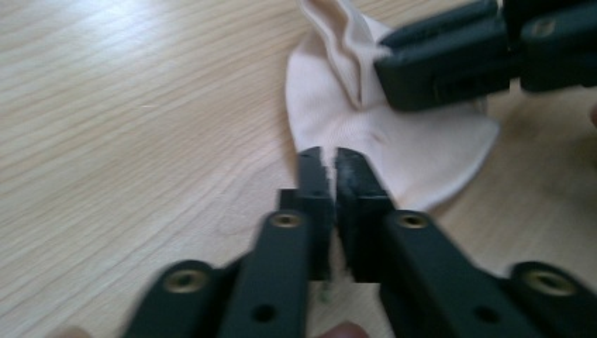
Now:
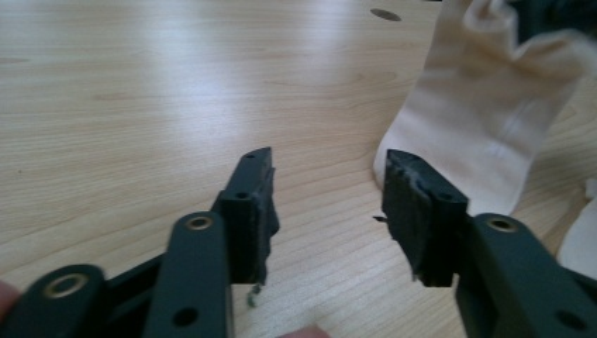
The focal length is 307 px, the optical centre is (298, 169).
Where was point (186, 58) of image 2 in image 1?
out of view
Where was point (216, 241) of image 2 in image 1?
on the gripper
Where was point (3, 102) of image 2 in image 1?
out of view
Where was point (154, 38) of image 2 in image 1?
out of view
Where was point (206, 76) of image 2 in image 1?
out of view
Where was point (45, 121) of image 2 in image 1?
out of view
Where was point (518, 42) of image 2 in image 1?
moved
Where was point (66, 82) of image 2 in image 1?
out of view
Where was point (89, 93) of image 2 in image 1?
out of view
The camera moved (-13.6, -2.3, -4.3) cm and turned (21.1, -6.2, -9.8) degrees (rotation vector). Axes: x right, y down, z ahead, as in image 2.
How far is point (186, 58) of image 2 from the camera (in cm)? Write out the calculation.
Same point in image 1: out of view, so can't triangulate
Depth by eye ≈ 24.3 cm
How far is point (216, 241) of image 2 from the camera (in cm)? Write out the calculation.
Same point in image 1: it moves with the camera, so can't triangulate
Depth by eye ≈ 6.5 cm
